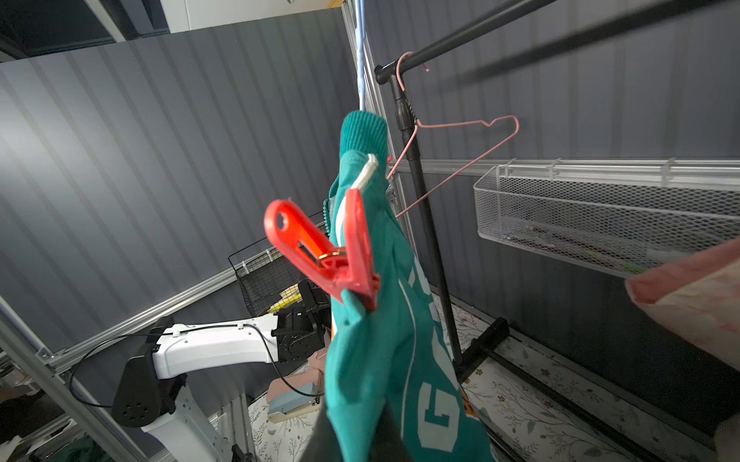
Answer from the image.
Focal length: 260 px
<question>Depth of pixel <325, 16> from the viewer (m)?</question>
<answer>0.745 metres</answer>
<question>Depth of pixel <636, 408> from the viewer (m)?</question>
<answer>0.516 metres</answer>
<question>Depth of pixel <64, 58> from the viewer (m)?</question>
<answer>0.518 metres</answer>
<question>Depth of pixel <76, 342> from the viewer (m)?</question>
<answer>0.613 metres</answer>
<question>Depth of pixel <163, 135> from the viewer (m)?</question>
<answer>0.617 metres</answer>
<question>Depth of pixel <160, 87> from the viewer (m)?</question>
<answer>0.597 metres</answer>
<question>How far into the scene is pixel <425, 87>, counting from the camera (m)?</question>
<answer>0.680 metres</answer>
